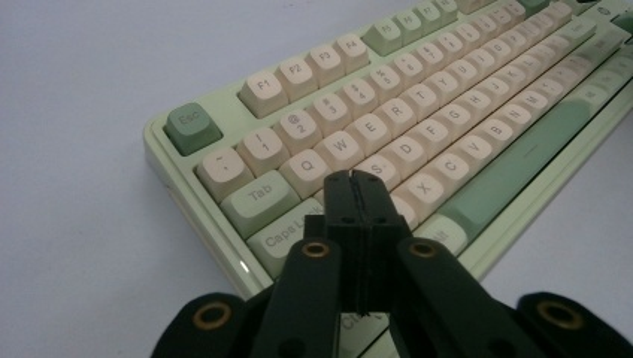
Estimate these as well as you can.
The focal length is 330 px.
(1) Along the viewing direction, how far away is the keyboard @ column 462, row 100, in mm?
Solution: I'd say 171 mm.
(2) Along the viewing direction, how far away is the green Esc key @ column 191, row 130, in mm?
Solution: I'd say 135 mm.
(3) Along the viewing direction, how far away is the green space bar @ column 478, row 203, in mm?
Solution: I'd say 137 mm.
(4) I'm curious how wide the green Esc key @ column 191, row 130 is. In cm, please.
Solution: Something like 1.8 cm.
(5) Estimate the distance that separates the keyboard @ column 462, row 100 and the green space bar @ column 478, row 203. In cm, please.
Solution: It comes to 6.3 cm.
